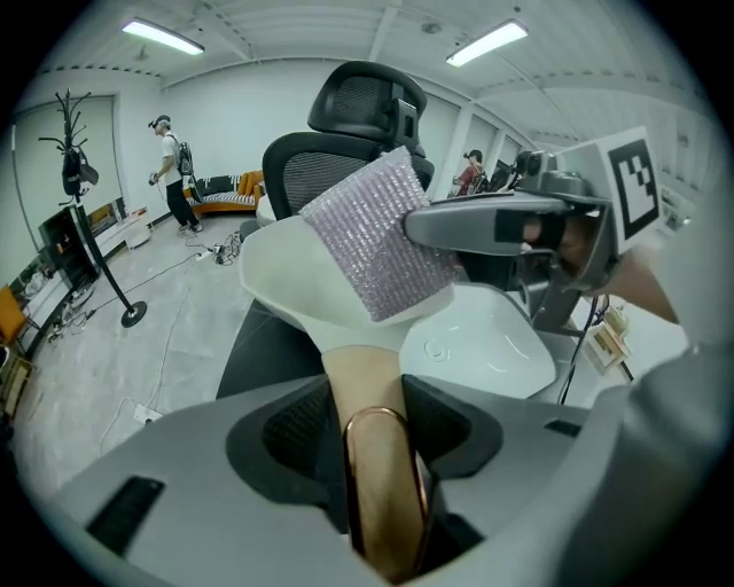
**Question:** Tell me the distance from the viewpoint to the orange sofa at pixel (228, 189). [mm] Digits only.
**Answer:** 2413

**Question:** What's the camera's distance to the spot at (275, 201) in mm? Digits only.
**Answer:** 320

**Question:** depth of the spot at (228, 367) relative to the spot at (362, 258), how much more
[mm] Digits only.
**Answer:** 35

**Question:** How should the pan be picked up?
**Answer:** Firmly by its handle.

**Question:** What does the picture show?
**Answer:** A fisheye view of a gripper in the foreground and another gripper holding a sparkly pinkish pad near a white pan with a wooden-looking handle, in a white room with an office chair and people in the background.

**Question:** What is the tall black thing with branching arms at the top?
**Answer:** A coat rack.

